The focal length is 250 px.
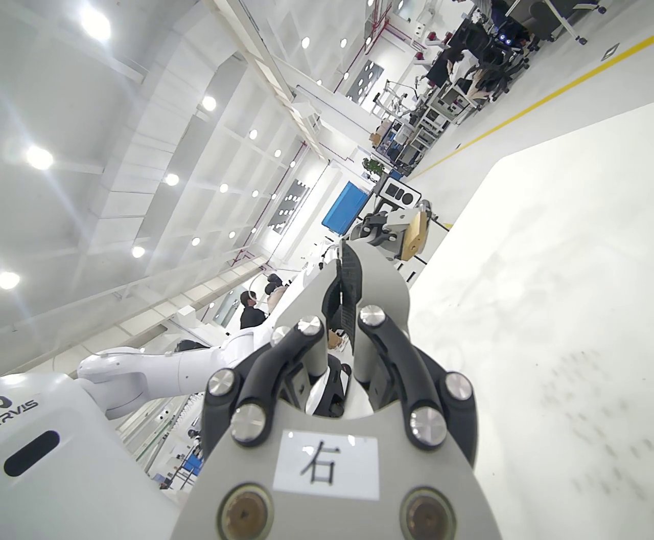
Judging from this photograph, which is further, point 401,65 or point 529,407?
point 401,65

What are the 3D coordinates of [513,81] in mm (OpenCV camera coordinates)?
(2519, -2430, 3297)

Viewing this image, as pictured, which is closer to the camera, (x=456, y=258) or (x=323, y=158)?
(x=456, y=258)

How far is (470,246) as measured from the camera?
18.98 inches

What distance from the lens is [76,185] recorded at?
95.97 inches

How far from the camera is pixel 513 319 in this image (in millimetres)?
293

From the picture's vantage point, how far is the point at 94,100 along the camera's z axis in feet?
7.05

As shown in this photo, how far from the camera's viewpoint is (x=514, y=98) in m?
2.85

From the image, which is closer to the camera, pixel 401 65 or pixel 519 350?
pixel 519 350

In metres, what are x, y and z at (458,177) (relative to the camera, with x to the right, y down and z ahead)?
(1.607, -0.985, 3.151)

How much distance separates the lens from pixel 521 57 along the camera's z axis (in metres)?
3.12

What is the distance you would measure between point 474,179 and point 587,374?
2.90 metres

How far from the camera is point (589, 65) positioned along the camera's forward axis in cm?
168.0

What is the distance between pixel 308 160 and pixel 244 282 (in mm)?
3508

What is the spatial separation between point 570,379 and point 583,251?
14.3 cm

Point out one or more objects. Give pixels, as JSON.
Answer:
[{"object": "padlock", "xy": [414, 236]}]

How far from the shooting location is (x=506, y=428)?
0.731 ft

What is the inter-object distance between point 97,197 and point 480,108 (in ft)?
18.64
